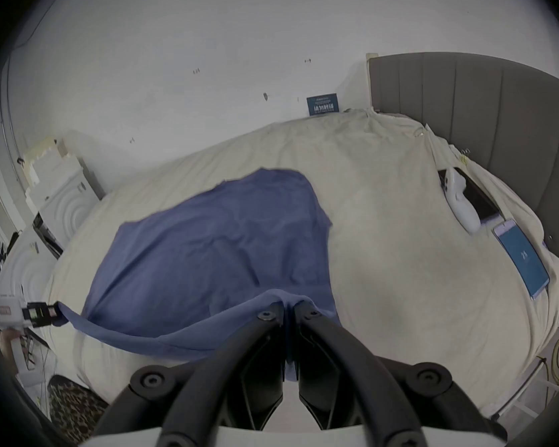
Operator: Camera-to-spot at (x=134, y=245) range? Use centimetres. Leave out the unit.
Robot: 43.0
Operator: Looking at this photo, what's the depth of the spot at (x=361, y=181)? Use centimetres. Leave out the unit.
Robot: 37.0
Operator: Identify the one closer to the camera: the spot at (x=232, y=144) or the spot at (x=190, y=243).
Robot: spot at (x=190, y=243)
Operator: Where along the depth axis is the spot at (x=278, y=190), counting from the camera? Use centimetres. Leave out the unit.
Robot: 40.9
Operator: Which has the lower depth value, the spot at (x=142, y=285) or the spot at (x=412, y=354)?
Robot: spot at (x=412, y=354)
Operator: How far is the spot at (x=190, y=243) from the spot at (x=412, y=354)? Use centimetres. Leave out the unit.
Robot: 41.9
